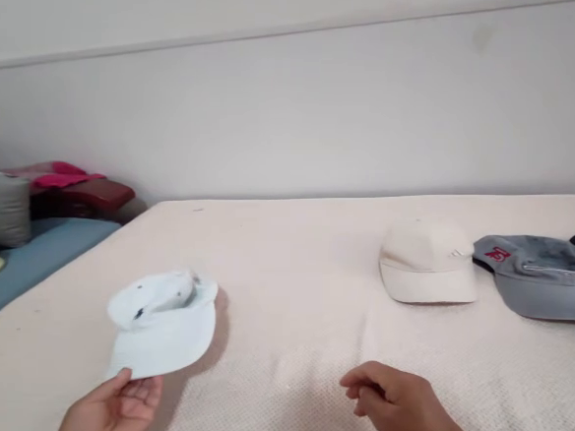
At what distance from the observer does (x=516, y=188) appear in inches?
33.14

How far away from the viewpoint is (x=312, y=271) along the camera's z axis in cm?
61.6

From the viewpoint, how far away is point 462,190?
2.865ft

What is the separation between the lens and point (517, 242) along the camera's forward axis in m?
0.58

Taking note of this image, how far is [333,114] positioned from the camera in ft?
2.88

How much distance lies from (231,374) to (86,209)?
86.2 centimetres

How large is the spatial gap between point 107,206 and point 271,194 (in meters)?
0.49

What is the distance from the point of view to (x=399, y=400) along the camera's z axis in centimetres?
22.6

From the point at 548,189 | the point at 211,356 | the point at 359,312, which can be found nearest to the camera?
the point at 211,356

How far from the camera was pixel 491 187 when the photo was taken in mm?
852

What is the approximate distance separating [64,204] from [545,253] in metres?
1.24

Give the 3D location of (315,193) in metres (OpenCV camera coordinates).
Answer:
(0.086, -0.085, 0.968)

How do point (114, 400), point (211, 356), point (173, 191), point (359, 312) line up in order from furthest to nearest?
point (173, 191), point (359, 312), point (211, 356), point (114, 400)

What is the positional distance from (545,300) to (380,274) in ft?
0.85

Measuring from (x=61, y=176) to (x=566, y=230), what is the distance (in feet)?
4.18

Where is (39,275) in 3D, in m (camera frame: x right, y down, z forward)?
(-0.576, 0.189, 0.742)

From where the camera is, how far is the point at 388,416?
220mm

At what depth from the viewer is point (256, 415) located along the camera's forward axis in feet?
1.08

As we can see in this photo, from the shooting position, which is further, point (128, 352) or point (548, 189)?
point (548, 189)

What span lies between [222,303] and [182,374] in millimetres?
171

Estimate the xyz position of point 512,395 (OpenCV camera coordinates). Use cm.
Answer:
(27.1, 28.7, 31.2)
